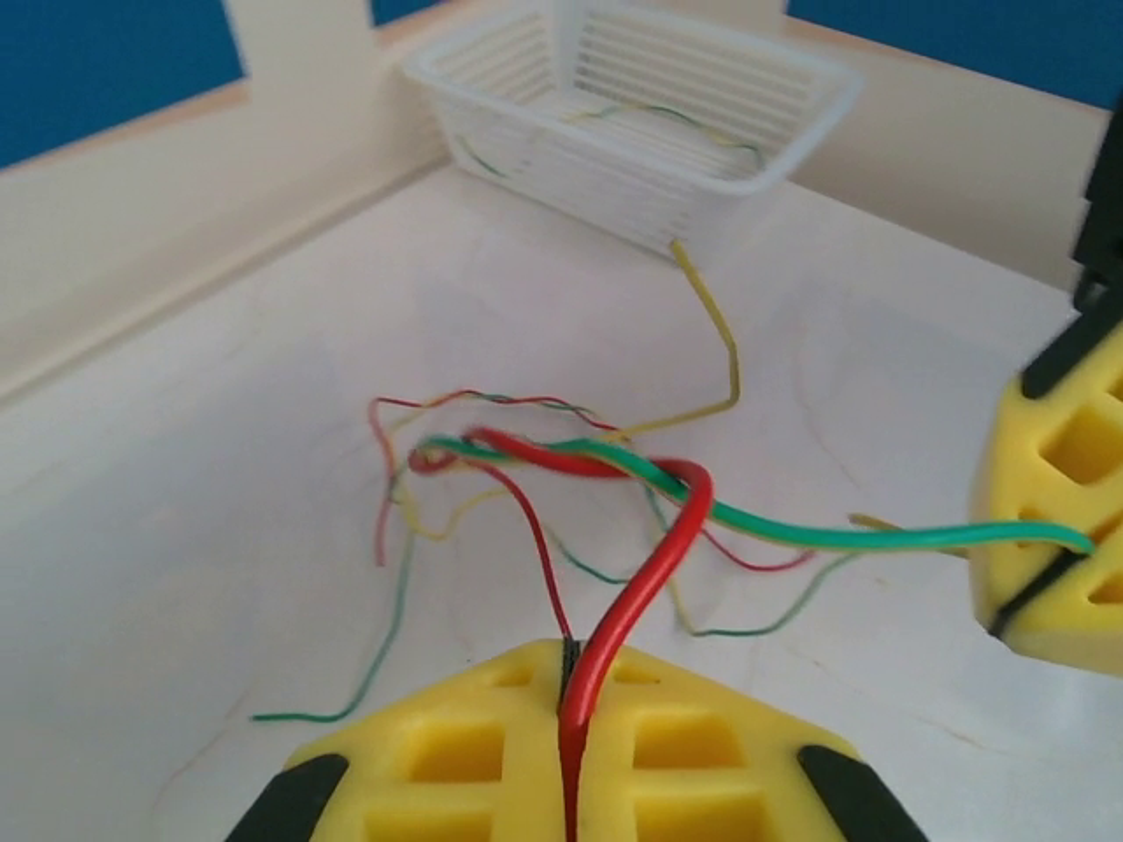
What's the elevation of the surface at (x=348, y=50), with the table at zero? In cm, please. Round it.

~12 cm

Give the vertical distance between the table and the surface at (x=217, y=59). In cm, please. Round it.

~15 cm

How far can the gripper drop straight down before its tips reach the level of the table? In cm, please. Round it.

~27 cm

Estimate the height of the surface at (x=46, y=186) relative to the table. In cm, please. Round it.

~11 cm

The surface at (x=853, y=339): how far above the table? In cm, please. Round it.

~0 cm

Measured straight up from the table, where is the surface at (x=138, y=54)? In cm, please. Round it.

~16 cm

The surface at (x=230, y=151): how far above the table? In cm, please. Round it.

~8 cm

